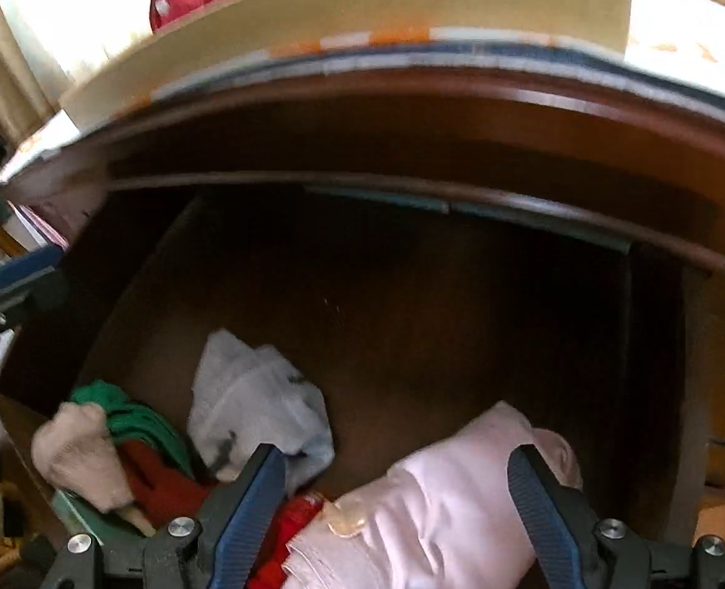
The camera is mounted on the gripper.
Question: depth from camera for point (x=270, y=63)
(in meters) Leave out the unit.
Answer: 0.110

Question: Tell me the distance from the viewpoint to point (x=264, y=113). (in meters) Leave out the unit.
Answer: 0.121

Question: Which of these two is further from the camera: point (x=87, y=395), point (x=121, y=521)?
Answer: point (x=87, y=395)

Question: What's the distance to point (x=271, y=100) from the camera position, in meters? Leave out the unit.
Answer: 0.114

Question: How far off is point (x=418, y=392) from whoever took this picture, in meters? Leave out the unit.
Answer: 0.191

Question: What is the depth value of point (x=372, y=395), in meters? Leave out the unit.
Answer: 0.197

